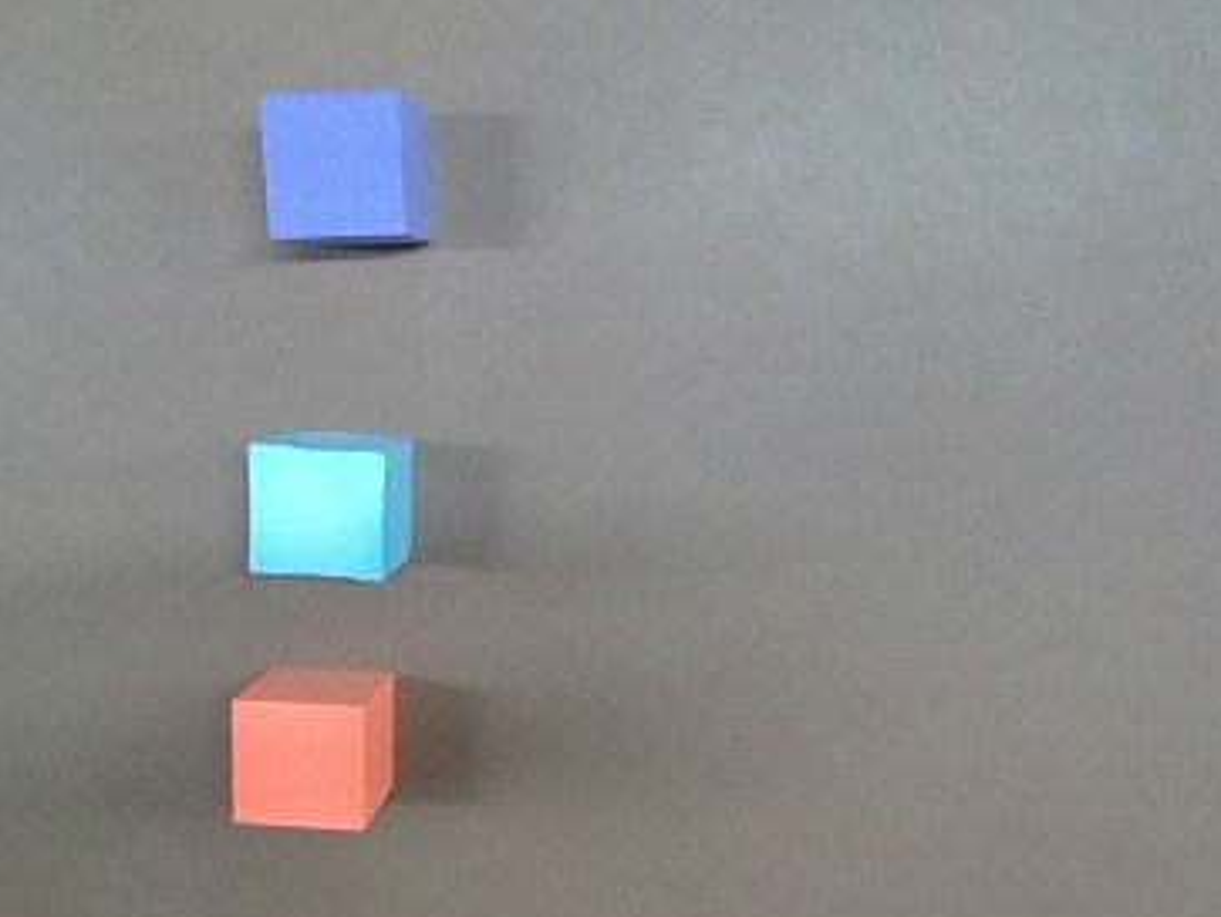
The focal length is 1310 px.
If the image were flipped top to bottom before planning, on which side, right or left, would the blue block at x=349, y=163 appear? left
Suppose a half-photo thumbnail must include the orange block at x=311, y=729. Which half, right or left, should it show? left
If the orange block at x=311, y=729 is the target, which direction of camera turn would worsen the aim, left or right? right
